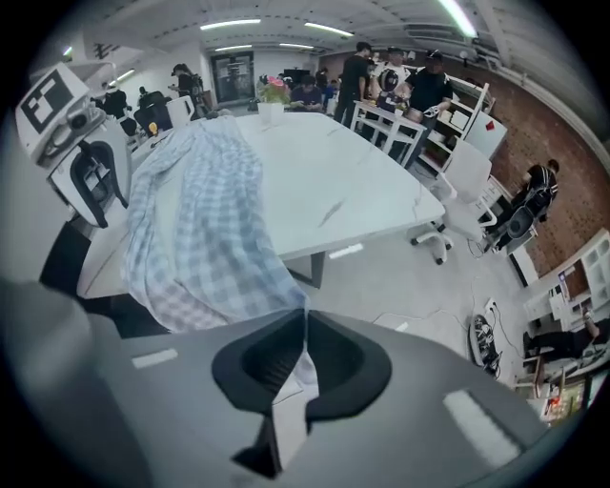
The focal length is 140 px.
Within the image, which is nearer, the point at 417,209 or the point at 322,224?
the point at 322,224

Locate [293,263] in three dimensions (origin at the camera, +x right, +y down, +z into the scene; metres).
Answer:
(-0.106, 0.160, 0.951)

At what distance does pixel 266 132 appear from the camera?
34.8cm

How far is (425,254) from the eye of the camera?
1.093 metres

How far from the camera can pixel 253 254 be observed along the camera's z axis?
0.444 ft

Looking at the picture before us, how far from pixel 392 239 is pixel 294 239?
1.237 meters

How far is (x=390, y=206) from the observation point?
7.80 inches

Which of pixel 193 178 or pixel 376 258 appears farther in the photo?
pixel 376 258

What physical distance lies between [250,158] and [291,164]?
3.00 inches

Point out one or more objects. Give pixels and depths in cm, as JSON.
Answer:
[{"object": "cloth", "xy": [200, 219], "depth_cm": 14.6}]

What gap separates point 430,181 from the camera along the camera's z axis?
1.973 metres

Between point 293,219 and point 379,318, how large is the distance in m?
0.940

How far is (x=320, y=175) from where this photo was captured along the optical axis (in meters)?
0.225

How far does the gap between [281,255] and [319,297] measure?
0.788m

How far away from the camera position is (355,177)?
23.3 cm

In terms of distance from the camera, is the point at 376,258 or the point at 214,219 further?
the point at 376,258

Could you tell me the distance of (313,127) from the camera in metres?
0.402

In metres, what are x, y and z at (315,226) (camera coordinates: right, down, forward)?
(0.008, -0.015, 0.163)
